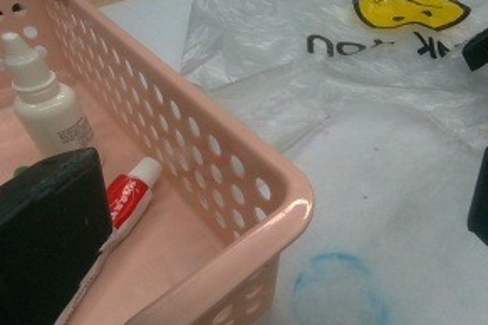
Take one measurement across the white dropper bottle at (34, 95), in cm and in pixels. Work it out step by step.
Real span: about 2.6 cm
Opposite edges: (14, 105), (61, 83)
Span in pixels = sqrt((61 - 14)^2 + (105 - 83)^2) = 52 px
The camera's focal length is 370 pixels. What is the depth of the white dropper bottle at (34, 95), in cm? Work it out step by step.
Distance = focal length * real span / span in pixels = 370 * 2.6 / 52 = 18.5 cm
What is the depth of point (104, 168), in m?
0.227
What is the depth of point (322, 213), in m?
0.208
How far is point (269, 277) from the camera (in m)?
0.141
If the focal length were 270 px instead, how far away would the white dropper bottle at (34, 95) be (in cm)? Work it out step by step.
Distance = focal length * real span / span in pixels = 270 * 2.6 / 52 = 13.5 cm
